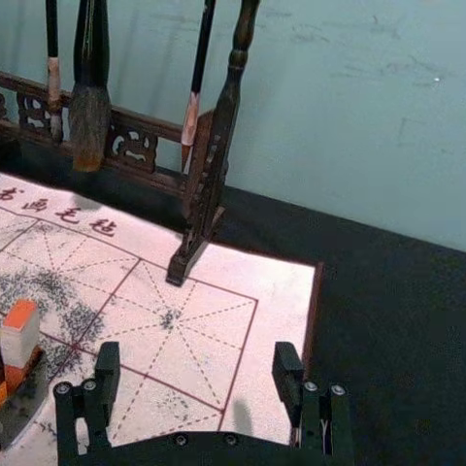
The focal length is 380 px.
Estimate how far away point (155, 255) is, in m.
0.324
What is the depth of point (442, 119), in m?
0.344
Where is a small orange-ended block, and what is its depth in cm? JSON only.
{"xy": [20, 325], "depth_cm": 16.2}
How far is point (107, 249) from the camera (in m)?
0.321
